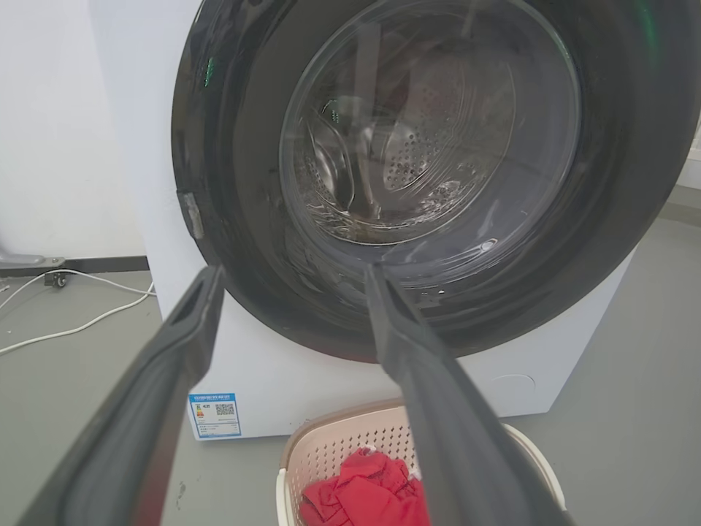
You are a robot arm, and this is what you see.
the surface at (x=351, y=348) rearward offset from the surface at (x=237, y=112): 164 millimeters
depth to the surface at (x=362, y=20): 307 millimeters
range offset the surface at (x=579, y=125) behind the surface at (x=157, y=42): 101 millimeters
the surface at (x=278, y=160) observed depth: 354 millimeters
